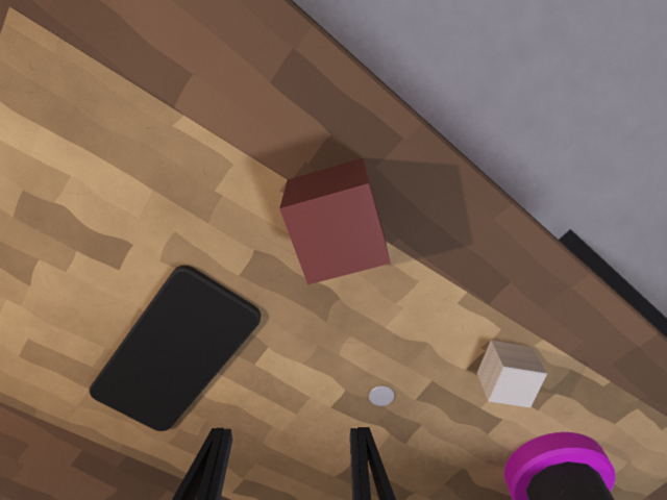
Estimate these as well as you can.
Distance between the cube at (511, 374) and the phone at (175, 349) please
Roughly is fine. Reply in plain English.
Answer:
The vector from the cube at (511, 374) to the phone at (175, 349) has a length of 25 centimetres.
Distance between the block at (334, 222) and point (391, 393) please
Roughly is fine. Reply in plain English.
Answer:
The vector from the block at (334, 222) to point (391, 393) has a length of 19 centimetres.
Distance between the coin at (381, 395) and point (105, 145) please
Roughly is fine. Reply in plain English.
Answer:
The vector from the coin at (381, 395) to point (105, 145) has a length of 28 centimetres.
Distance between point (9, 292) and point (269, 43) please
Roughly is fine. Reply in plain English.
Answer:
The vector from point (9, 292) to point (269, 43) has a length of 26 centimetres.
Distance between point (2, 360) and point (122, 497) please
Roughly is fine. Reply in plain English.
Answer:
The vector from point (2, 360) to point (122, 497) has a length of 17 centimetres.
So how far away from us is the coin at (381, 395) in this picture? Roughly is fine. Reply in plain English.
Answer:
Measured from the camera, the coin at (381, 395) is 40 centimetres away.
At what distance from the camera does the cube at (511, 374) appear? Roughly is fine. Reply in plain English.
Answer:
The estimated depth of the cube at (511, 374) from the camera is 35 centimetres.
